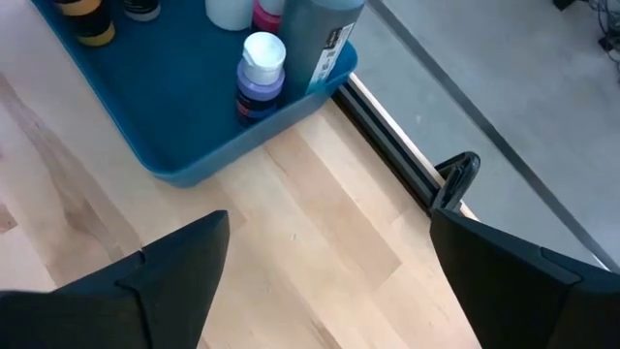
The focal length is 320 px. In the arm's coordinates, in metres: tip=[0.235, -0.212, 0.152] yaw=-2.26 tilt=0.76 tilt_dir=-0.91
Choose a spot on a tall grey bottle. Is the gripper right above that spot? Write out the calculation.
Tall grey bottle: pixel (317, 23)
Spot straight below the gripper: (281, 266)
Error right in the image ~ 0.001 m
Error up in the image ~ 0.129 m
Image right, in the arm's axes = (cos(yaw), sin(yaw)) = (cos(-2.26), sin(-2.26)) = (-0.636, -0.772)
Image up, in the arm's axes = (-sin(yaw), cos(yaw)) = (0.772, -0.636)
Move = error right * image right + error up * image up = 0.001 * (-0.636, -0.772) + 0.129 * (0.772, -0.636) = (0.099, -0.083) m
Goal = tip + move = (0.235, -0.212) + (0.099, -0.083) = (0.334, -0.295) m
Length of the move = sqrt(0.099**2 + (-0.083)**2) = 0.129 m
Lined up (within 0.02 m)? 0.129 >= 0.02, so no
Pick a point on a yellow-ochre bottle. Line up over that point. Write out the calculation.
Yellow-ochre bottle: pixel (95, 37)
Spot straight below the gripper: (281, 266)
Error right in the image ~ -0.171 m
Error up in the image ~ 0.182 m
Image right, in the arm's axes = (cos(yaw), sin(yaw)) = (cos(-2.26), sin(-2.26)) = (-0.636, -0.772)
Image up, in the arm's axes = (-sin(yaw), cos(yaw)) = (0.772, -0.636)
Move = error right * image right + error up * image up = -0.171 * (-0.636, -0.772) + 0.182 * (0.772, -0.636) = (0.249, 0.016) m
Goal = tip + move = (0.235, -0.212) + (0.249, 0.016) = (0.484, -0.196) m
Length of the move = sqrt(0.249**2 + 0.016**2) = 0.250 m
Lined up before the move (within 0.02 m)? 0.250 >= 0.02, so no
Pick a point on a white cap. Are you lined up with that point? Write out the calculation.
White cap: pixel (263, 47)
Spot straight below the gripper: (281, 266)
Error right in the image ~ -0.029 m
Error up in the image ~ 0.124 m
Image right, in the arm's axes = (cos(yaw), sin(yaw)) = (cos(-2.26), sin(-2.26)) = (-0.636, -0.772)
Image up, in the arm's axes = (-sin(yaw), cos(yaw)) = (0.772, -0.636)
Move = error right * image right + error up * image up = -0.029 * (-0.636, -0.772) + 0.124 * (0.772, -0.636) = (0.114, -0.056) m
Goal = tip + move = (0.235, -0.212) + (0.114, -0.056) = (0.349, -0.268) m
Length of the move = sqrt(0.114**2 + (-0.056)**2) = 0.127 m
Lined up (within 0.02 m)? 0.127 >= 0.02, so no
